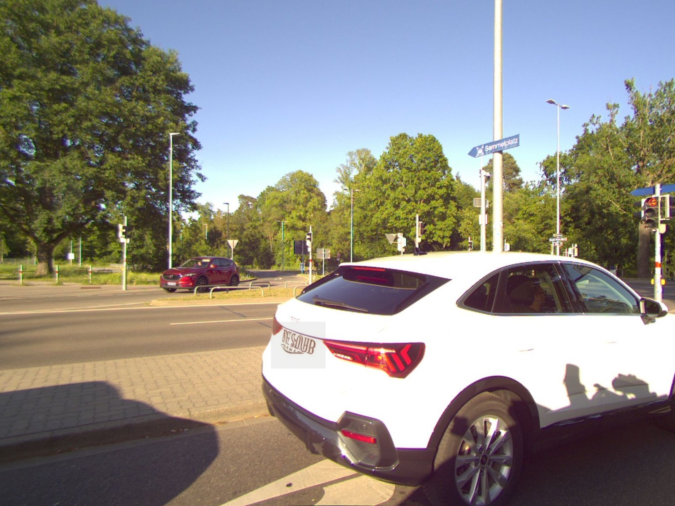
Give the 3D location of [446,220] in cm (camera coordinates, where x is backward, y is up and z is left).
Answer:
(-6134, 461, -1613)

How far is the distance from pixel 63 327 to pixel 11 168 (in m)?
26.8

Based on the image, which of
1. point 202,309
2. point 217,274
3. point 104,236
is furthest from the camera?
point 104,236

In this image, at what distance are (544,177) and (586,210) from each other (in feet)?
37.0

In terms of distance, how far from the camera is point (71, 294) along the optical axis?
16.0 meters

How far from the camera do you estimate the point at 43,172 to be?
25.0 metres

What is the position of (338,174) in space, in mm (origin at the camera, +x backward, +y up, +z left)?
(-78057, 14111, -211)

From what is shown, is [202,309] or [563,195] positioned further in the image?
[563,195]

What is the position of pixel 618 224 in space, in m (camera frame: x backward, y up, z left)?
(-50.24, 3.26, -34.11)

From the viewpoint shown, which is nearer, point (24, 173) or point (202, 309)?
point (202, 309)

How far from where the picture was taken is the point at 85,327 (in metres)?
8.19

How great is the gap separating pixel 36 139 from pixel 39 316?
26.9m

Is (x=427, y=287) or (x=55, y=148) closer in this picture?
(x=427, y=287)

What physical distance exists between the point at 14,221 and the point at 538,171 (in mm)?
69787

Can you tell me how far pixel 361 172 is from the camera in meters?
79.3

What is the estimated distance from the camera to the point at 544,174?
69.2m

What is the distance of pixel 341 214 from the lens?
76.8m

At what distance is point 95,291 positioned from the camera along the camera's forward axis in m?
17.6

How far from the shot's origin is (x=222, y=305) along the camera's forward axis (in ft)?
40.1

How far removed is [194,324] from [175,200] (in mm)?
33455

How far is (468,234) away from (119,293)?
185ft

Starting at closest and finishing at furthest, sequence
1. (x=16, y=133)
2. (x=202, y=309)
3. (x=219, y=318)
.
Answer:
(x=219, y=318) → (x=202, y=309) → (x=16, y=133)

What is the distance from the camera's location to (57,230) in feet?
105
